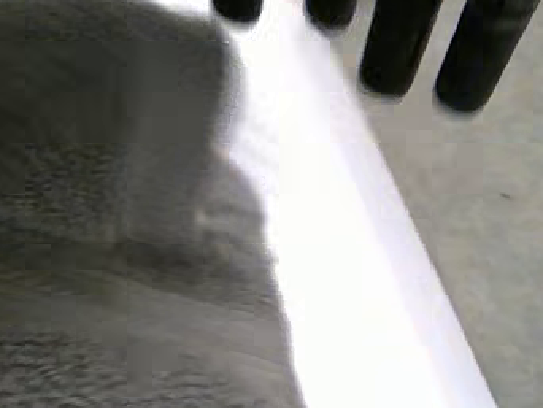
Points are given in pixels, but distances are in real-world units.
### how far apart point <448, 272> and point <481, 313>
2.2in

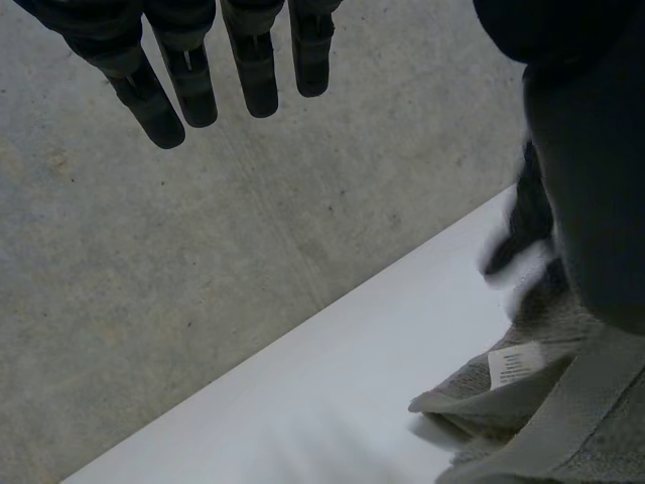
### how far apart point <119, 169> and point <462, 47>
28.6in

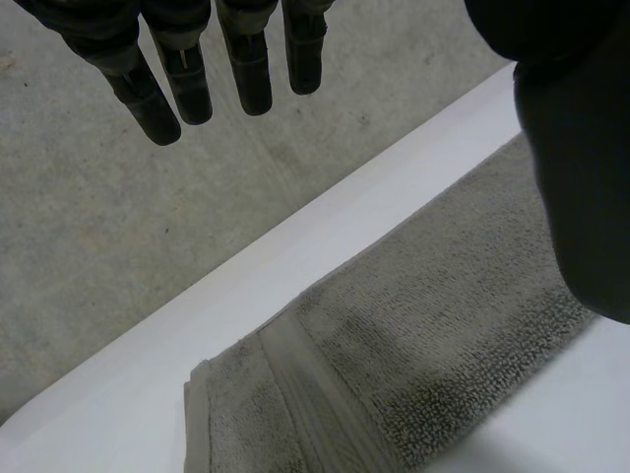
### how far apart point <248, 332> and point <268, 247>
9.3in

